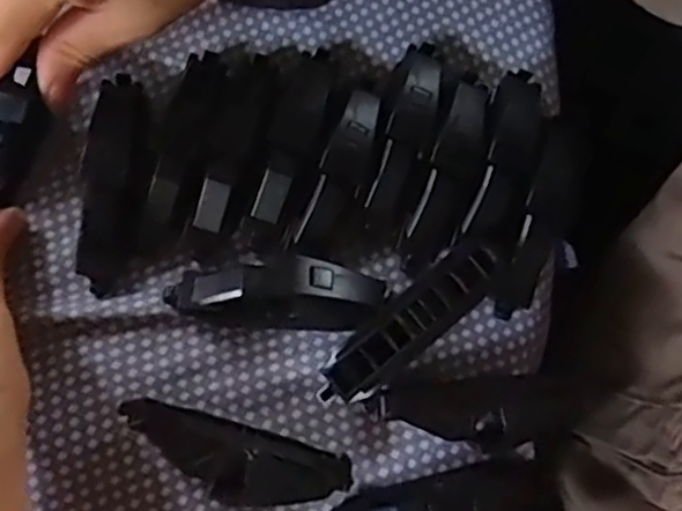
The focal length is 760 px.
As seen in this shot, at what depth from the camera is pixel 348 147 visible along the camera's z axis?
28.2 centimetres

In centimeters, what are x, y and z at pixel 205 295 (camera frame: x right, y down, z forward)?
(-4.8, 1.3, 27.3)

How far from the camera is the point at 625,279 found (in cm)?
34.9

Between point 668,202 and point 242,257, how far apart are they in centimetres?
18.2

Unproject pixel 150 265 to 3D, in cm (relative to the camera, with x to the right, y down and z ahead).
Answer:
(-7.2, 0.3, 28.8)

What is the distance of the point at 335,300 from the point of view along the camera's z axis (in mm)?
272

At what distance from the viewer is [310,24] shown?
0.304 m

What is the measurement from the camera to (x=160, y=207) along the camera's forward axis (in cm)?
27.6

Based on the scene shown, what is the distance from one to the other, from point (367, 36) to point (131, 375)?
6.31 inches

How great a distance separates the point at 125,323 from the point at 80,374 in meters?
0.023

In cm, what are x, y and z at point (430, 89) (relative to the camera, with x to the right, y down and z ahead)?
(3.5, -6.6, 29.4)

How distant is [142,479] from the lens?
280 mm

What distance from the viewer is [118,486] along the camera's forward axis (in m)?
0.280

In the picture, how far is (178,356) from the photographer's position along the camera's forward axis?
0.933ft

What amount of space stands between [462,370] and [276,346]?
2.72 inches

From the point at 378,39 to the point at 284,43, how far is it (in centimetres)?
3.9

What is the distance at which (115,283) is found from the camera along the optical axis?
0.284m
